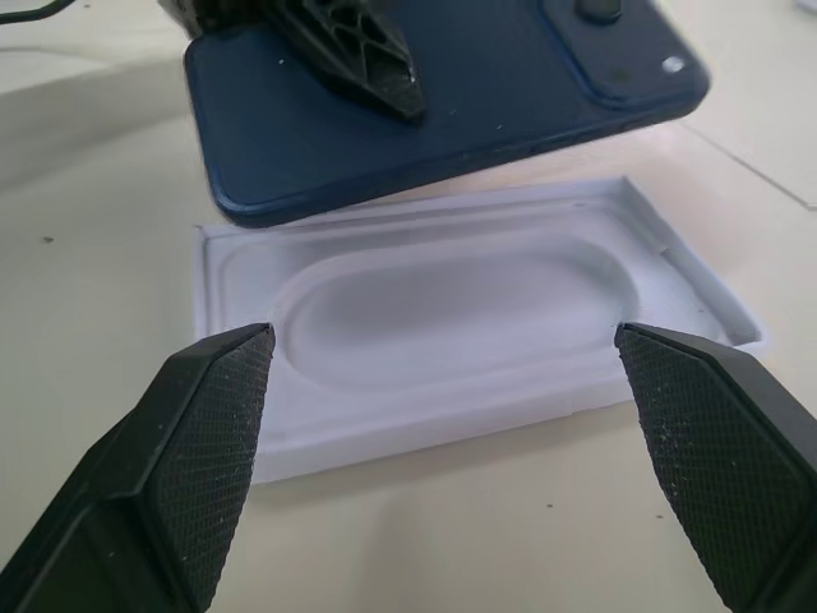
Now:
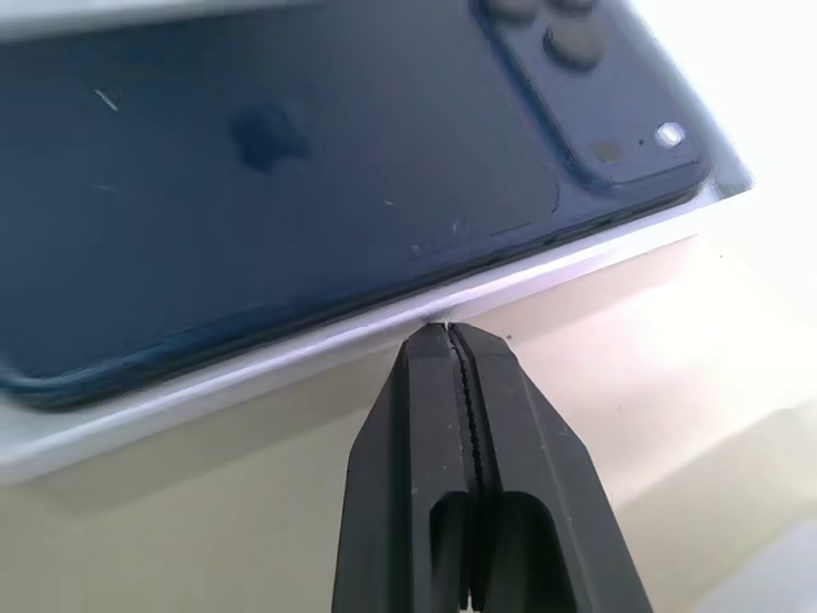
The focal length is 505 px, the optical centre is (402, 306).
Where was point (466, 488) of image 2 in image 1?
on the gripper
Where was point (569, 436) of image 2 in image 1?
on the gripper
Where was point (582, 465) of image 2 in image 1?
on the gripper
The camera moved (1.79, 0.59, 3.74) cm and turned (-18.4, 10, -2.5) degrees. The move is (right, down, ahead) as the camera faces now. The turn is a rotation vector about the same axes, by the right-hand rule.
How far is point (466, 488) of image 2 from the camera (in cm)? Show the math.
Match in image 1: it moves with the camera, so can't triangulate
Depth ≈ 5.8 cm
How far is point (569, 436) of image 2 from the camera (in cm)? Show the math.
Match in image 1: it moves with the camera, so can't triangulate
Depth ≈ 6.8 cm
